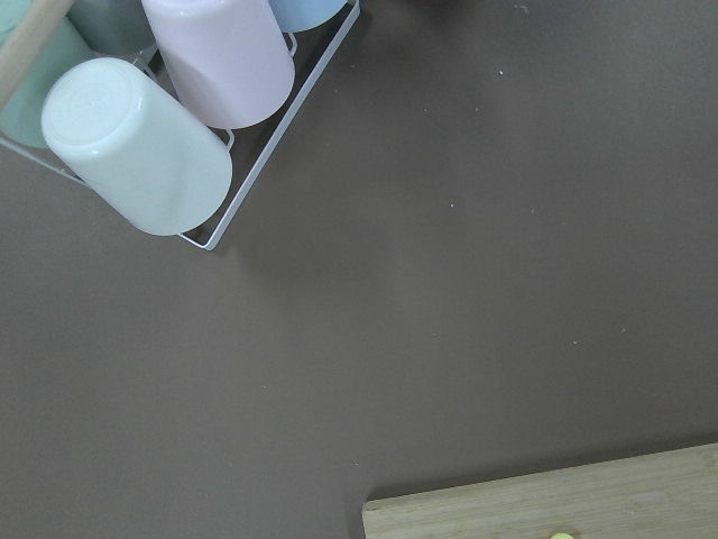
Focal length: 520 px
Quick one: depth of pixel column 429, row 53 (inches)?

Approximately 16.0 in.

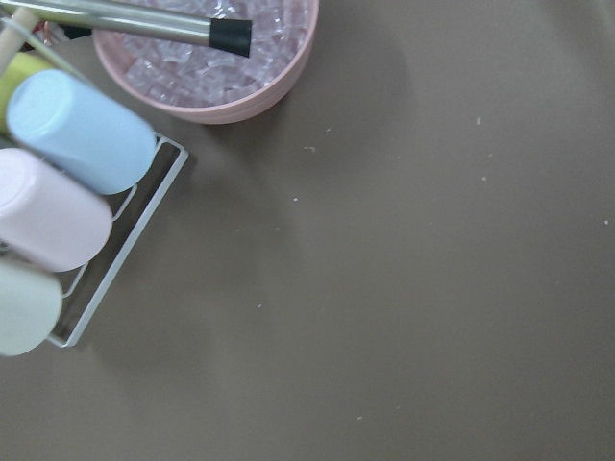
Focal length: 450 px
Quick one: depth of pixel column 204, row 73 (inches)?

Approximately 16.9 in.

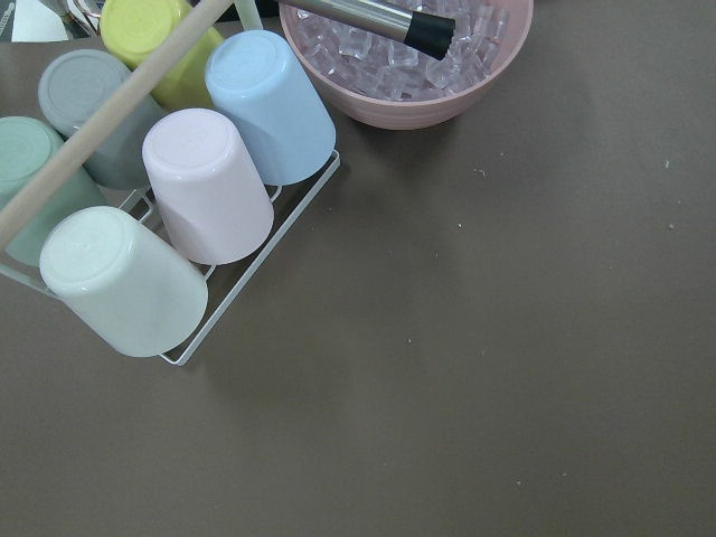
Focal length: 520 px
Quick one: depth of pixel column 623, row 185 (inches)?

Approximately 18.1 in.

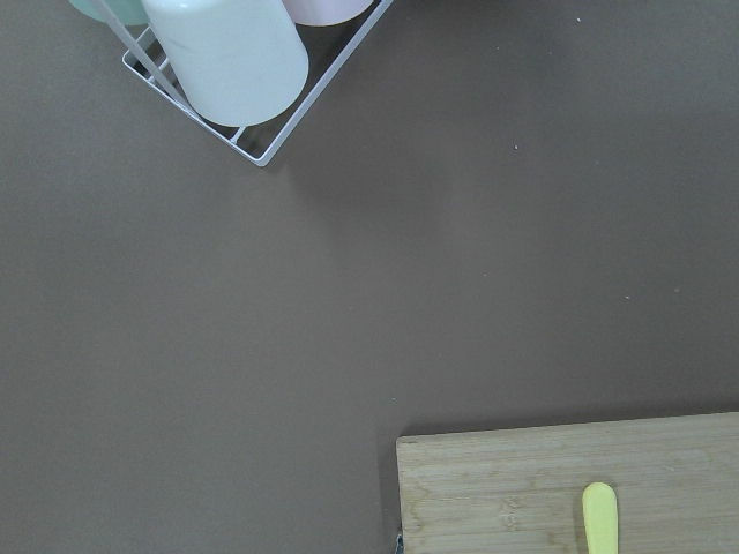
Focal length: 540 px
Quick one: depth of pixel column 15, row 174 (inches)?

Approximately 15.8 in.

